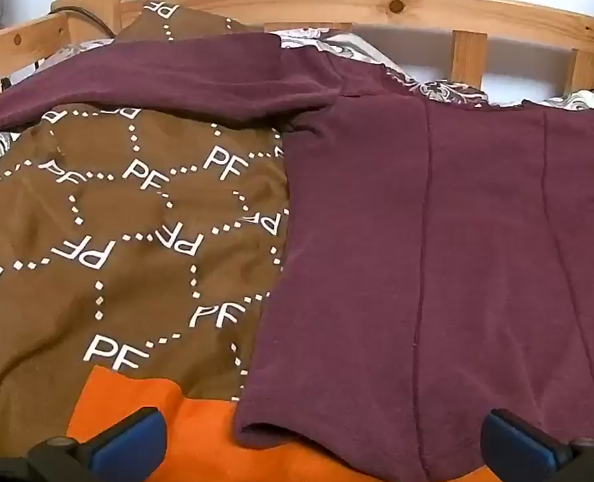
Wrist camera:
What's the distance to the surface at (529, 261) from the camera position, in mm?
355mm.
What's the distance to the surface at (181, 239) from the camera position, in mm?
322mm.
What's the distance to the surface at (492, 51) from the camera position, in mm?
623mm.
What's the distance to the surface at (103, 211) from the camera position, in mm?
294mm.
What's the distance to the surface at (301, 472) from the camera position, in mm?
210mm.
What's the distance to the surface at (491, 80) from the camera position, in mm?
649mm.
